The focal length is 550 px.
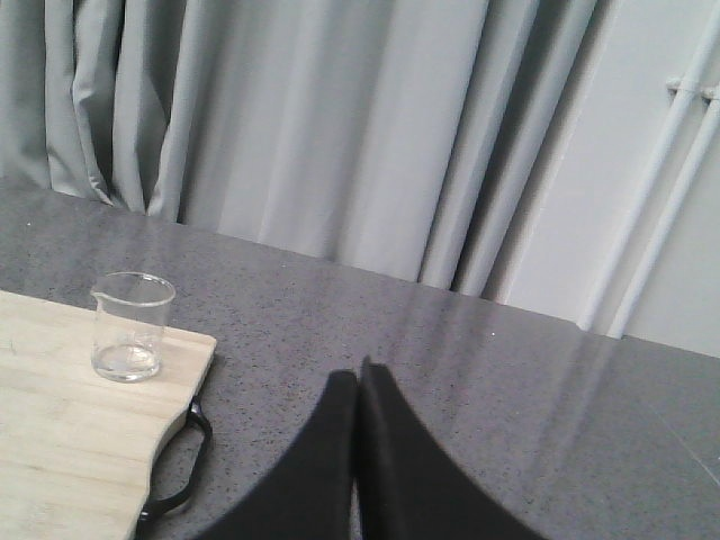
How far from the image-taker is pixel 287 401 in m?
0.433

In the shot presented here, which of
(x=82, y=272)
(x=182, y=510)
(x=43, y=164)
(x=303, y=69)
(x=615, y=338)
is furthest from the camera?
(x=615, y=338)

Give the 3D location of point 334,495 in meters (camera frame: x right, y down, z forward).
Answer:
(-0.004, 0.030, 0.070)

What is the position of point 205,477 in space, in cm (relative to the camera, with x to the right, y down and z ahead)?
(-9.6, 13.3, 33.6)

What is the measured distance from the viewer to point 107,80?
691 millimetres

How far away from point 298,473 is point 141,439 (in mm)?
289

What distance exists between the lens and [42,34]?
27.17 inches

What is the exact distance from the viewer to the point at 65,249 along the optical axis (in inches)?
23.08

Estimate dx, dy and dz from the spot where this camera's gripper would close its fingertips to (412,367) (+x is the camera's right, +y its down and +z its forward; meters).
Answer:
(0.047, 0.076, 0.426)

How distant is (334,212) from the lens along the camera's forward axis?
76.5 cm

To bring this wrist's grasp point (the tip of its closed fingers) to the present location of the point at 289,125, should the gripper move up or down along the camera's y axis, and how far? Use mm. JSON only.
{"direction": "up", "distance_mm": 204}

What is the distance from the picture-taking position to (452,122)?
0.712 meters

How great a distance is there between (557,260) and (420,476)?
0.753 m

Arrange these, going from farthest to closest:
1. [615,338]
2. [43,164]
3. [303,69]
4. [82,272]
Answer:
[615,338]
[43,164]
[303,69]
[82,272]

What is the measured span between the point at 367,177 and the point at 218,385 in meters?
0.407

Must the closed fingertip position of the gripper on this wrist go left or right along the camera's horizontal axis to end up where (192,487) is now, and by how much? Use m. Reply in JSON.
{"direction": "left", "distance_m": 0.098}

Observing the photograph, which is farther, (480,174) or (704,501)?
(480,174)

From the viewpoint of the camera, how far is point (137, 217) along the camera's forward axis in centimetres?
73.5

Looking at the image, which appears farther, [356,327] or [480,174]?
[480,174]

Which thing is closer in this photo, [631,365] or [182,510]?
[182,510]

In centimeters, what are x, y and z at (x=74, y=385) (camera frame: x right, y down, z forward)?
(-18.6, 8.2, 35.7)

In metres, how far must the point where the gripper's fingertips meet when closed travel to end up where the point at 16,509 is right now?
0.234

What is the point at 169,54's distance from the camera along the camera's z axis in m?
0.704

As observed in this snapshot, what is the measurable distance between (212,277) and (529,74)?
0.474 m

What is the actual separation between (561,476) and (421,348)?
0.643 feet

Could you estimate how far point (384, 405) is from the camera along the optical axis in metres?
0.094

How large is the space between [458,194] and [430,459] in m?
0.692
